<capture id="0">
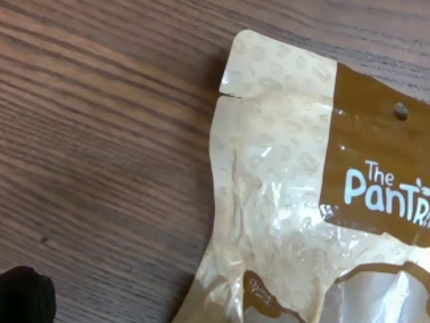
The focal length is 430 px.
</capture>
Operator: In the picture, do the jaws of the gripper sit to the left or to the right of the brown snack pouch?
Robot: left
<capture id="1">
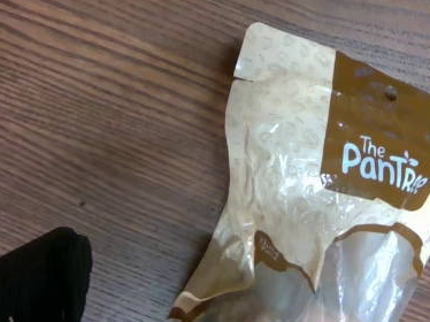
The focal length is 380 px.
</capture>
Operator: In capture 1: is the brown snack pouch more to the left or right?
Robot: right
